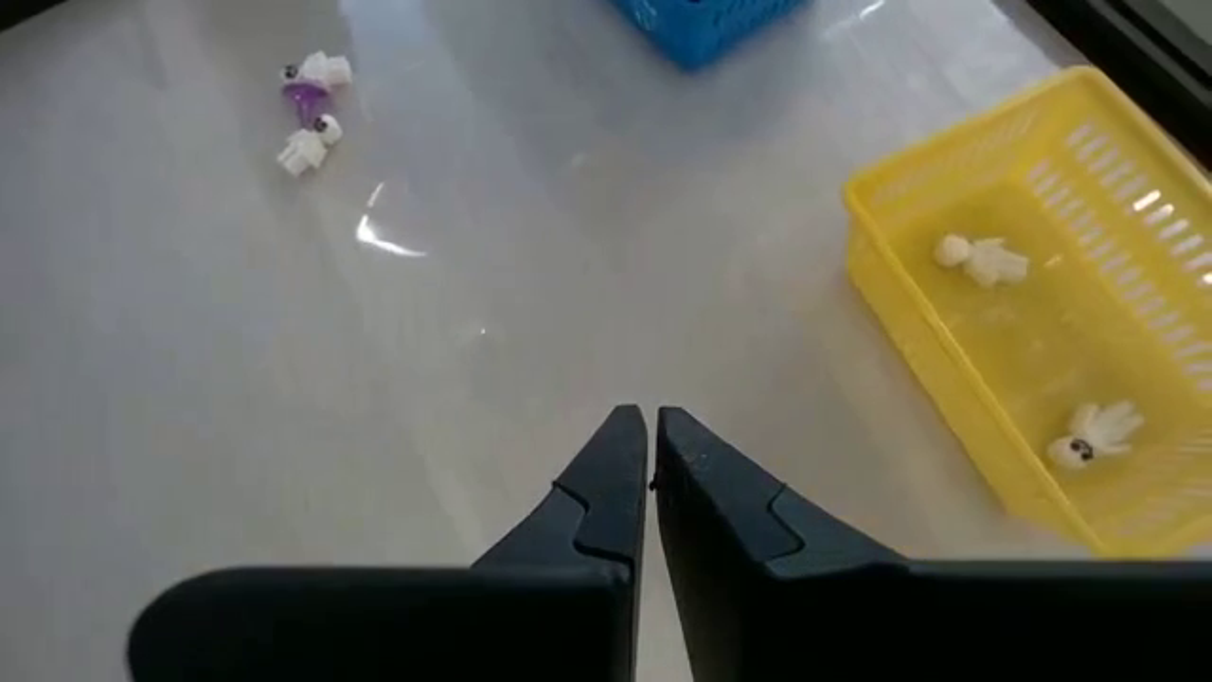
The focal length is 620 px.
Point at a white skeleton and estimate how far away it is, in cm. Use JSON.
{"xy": [1101, 427], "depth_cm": 23.4}
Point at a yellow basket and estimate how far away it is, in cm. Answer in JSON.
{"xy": [1057, 177], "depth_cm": 25.5}
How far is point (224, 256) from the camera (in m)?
0.303
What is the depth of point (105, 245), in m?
0.311
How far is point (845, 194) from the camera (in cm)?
22.4
